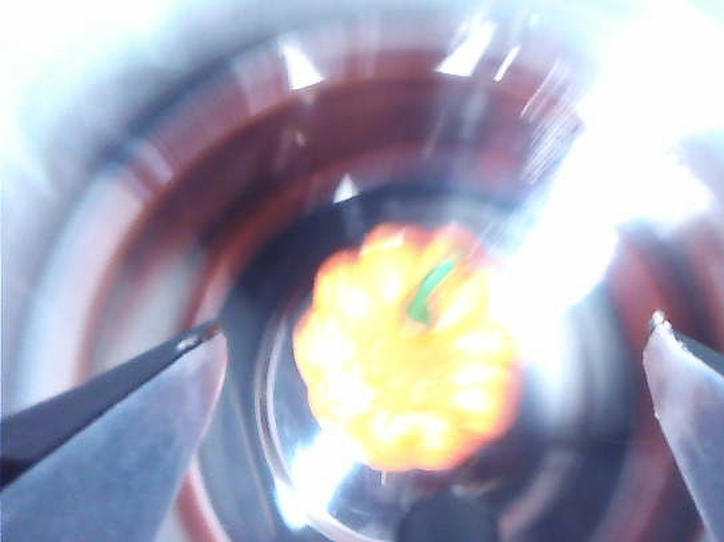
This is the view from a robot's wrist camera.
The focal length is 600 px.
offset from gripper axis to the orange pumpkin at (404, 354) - 10 millimeters to the left and 36 millimeters down
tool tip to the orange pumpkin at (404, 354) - 60 millimeters
